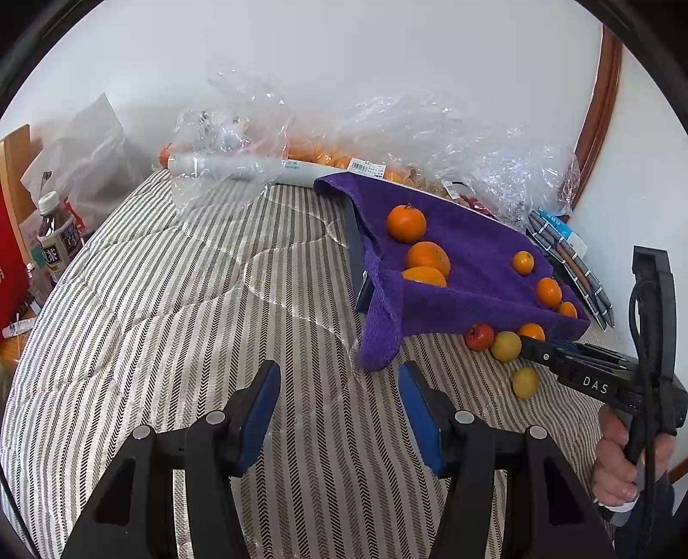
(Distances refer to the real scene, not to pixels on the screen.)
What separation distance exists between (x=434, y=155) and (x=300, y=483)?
0.49m

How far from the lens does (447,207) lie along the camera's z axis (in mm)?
338

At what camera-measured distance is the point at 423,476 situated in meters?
0.11

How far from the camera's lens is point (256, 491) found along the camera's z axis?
0.09 meters

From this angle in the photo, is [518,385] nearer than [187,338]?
No

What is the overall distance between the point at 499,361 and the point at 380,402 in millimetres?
122

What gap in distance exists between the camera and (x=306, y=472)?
106mm

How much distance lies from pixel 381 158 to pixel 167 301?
38.1cm

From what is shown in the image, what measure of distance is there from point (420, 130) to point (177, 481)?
543 millimetres

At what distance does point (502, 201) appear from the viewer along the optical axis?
394 millimetres

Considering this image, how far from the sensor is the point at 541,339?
7.13 inches

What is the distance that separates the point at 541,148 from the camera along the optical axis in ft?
1.07

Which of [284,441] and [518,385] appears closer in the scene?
[284,441]

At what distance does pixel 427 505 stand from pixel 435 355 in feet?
0.35

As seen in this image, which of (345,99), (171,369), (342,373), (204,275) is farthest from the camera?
(345,99)

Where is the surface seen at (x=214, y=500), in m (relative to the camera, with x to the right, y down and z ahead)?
(-0.029, 0.047, 0.042)

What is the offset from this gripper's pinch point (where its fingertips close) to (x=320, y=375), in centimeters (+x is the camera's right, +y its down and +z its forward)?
(-1.1, 1.0, 1.8)

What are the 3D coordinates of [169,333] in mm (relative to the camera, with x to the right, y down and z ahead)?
(-105, 22, 137)

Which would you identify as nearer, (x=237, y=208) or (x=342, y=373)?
(x=342, y=373)

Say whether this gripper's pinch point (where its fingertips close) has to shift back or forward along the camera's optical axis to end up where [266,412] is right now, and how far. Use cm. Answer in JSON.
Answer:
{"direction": "back", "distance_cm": 4.1}

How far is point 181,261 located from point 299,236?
0.11 metres

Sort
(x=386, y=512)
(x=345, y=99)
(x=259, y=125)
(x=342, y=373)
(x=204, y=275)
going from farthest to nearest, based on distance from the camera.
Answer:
1. (x=345, y=99)
2. (x=259, y=125)
3. (x=204, y=275)
4. (x=342, y=373)
5. (x=386, y=512)

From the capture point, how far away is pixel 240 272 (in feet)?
0.63

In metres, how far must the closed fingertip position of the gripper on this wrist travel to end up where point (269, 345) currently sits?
0.05

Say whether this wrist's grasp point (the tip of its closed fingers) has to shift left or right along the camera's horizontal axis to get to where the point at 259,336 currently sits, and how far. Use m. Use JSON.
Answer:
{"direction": "left", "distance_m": 0.048}

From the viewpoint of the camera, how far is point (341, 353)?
0.535 feet

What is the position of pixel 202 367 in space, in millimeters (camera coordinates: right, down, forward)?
(-76, 38, 129)
